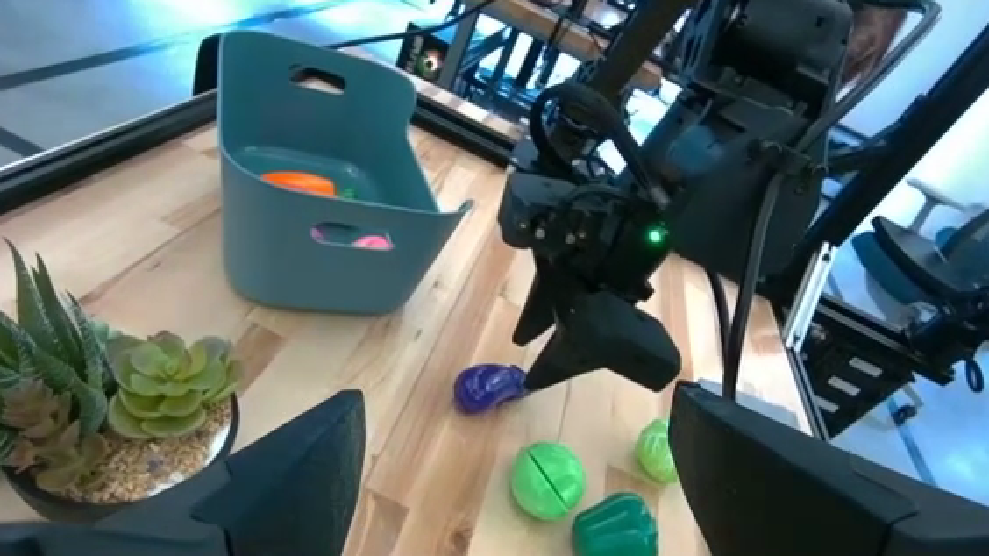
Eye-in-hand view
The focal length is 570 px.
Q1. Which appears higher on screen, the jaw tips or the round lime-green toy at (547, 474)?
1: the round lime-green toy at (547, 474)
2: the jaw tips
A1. 2: the jaw tips

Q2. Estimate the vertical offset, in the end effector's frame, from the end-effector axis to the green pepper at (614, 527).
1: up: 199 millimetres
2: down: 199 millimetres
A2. 2: down: 199 millimetres

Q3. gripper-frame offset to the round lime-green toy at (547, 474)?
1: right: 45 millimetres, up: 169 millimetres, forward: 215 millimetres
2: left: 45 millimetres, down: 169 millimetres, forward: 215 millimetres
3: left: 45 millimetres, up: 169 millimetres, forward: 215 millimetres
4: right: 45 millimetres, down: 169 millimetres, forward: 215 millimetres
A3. 4: right: 45 millimetres, down: 169 millimetres, forward: 215 millimetres

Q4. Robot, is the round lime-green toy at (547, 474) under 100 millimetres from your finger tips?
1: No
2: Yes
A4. 1: No

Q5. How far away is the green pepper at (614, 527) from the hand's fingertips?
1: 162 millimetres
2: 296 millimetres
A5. 2: 296 millimetres

